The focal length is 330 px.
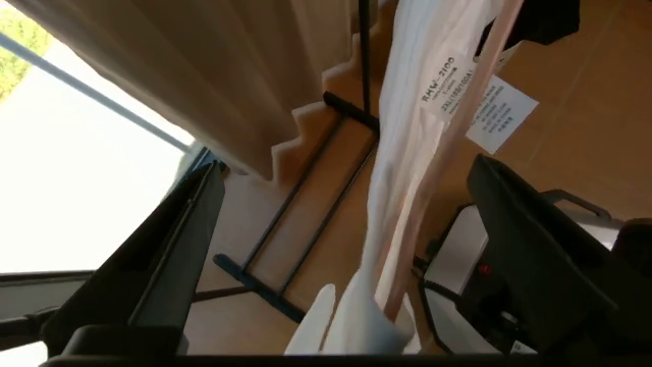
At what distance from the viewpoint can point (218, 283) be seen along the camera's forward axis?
1.213 metres

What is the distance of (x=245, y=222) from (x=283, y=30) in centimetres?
70.3

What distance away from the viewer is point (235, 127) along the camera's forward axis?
0.938 metres

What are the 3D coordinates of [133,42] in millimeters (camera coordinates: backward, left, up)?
(-527, 299, 226)

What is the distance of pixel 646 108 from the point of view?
45.18 inches

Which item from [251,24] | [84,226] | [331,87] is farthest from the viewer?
[331,87]

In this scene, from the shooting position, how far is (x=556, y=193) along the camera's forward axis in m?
0.919

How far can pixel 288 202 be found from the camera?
1.252m

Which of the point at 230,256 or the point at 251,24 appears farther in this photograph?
the point at 230,256

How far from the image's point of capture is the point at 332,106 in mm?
1318

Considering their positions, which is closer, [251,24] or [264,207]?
[251,24]

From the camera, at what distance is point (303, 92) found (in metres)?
1.195

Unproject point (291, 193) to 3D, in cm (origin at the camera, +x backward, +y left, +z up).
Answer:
(-125.7, 11.0, -3.7)

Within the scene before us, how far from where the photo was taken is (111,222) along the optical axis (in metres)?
1.163

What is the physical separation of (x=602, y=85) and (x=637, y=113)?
0.485 feet

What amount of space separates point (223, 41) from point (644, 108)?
1418 millimetres

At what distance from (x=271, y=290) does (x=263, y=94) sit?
68.2 centimetres

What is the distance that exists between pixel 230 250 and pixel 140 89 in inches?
31.11

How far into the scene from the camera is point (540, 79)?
1.234 m

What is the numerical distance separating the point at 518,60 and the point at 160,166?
142.7 centimetres

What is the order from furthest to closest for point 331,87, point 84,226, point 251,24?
point 331,87
point 84,226
point 251,24

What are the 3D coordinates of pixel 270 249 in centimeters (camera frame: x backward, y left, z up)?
(-122.6, 18.6, -24.3)

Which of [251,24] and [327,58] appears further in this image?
[327,58]
